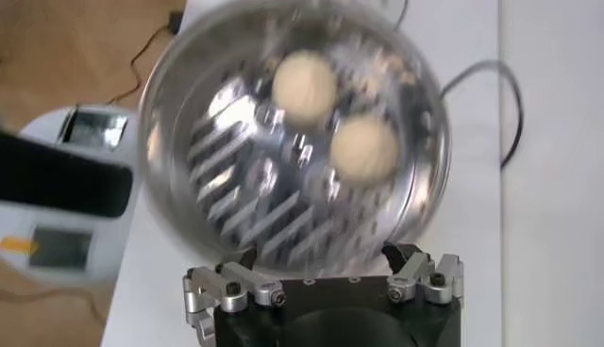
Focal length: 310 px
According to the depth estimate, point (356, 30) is 34.5 cm from the camera.
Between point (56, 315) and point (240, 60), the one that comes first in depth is point (240, 60).
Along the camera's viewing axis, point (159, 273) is 45.8 cm out.
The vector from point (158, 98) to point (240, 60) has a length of 12.1 cm.
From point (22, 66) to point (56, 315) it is 100.6 cm.
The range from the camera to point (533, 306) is 50.0 cm.
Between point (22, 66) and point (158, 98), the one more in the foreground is point (158, 98).
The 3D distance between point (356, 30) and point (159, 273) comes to 42.4 cm.
